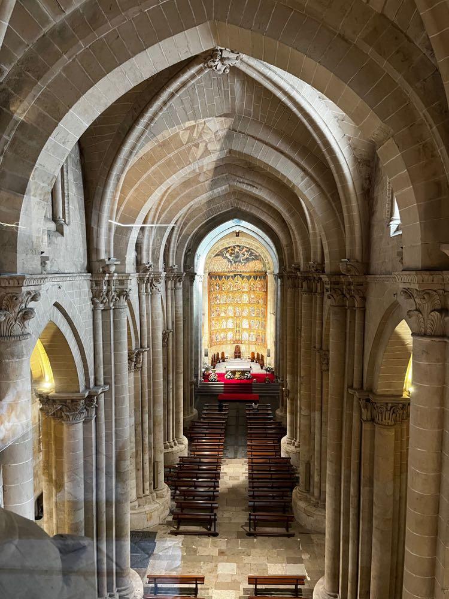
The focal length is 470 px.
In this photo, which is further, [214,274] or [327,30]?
[214,274]

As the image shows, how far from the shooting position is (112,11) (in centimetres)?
599

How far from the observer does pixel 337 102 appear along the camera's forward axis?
22.4 feet

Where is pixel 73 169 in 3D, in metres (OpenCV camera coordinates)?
(-3.15, -2.70, 9.80)

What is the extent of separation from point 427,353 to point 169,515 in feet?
43.4

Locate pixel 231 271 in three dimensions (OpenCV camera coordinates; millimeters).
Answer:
(653, -2482, 41094)

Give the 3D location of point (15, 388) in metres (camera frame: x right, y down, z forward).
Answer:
(-2.97, 1.26, 6.70)

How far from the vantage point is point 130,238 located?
12344 millimetres

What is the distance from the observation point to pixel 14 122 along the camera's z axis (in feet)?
20.9

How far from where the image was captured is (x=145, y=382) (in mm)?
15820

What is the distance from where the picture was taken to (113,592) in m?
11.1

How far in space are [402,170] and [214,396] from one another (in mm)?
26707

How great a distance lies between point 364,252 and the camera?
10164 mm

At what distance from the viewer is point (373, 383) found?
32.0 ft

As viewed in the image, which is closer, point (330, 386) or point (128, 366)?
point (330, 386)

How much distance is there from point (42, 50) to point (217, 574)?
43.9 feet

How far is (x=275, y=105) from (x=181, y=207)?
7.89 meters

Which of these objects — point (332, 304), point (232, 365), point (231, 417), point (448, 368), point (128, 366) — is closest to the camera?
point (448, 368)

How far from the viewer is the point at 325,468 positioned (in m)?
15.3

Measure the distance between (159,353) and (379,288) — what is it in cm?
930

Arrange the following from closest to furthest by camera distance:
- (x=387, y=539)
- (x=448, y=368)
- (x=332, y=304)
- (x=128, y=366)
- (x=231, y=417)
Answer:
(x=448, y=368), (x=387, y=539), (x=332, y=304), (x=128, y=366), (x=231, y=417)

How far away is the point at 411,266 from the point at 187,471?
1536cm

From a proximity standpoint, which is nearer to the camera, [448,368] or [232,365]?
[448,368]
